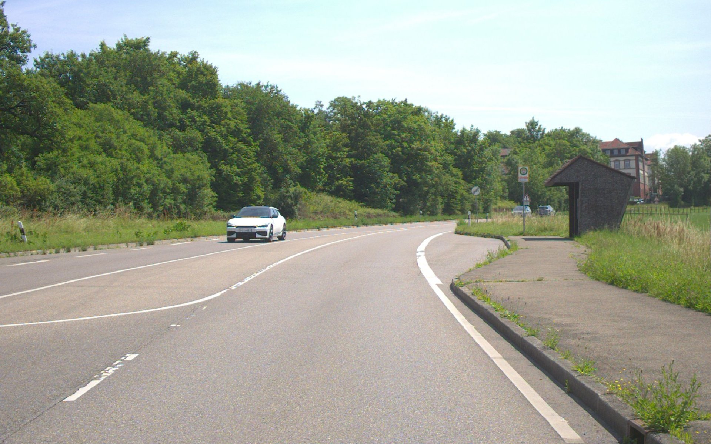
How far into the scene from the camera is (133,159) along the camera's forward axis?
68.4 meters

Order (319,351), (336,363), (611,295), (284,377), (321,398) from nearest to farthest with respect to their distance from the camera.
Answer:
1. (321,398)
2. (284,377)
3. (336,363)
4. (319,351)
5. (611,295)

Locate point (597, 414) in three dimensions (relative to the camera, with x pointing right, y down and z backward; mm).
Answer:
(1770, 1419, -9179)

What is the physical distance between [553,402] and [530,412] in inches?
25.2

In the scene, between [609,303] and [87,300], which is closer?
[609,303]

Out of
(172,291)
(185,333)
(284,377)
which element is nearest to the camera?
(284,377)

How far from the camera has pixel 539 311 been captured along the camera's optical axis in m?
16.0

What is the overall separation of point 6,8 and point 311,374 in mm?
56704

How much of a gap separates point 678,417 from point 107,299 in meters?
14.3

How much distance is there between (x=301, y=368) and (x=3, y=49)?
56025 millimetres

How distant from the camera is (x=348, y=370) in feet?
38.2

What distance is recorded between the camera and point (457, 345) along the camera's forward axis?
13691 millimetres

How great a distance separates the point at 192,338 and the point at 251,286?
9283mm

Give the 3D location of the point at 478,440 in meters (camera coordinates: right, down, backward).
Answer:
(0.81, 1.44, -8.22)

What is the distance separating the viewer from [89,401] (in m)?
9.75

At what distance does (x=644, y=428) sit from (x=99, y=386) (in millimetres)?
4804

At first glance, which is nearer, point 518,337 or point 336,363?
point 336,363

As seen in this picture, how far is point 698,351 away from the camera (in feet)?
37.2

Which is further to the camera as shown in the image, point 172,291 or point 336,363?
point 172,291

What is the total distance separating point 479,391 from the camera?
10.4m

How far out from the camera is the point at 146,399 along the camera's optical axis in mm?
9885

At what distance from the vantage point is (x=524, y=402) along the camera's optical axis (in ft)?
32.2

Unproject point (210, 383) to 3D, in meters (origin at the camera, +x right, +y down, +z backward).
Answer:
(-1.22, 1.42, -10.86)
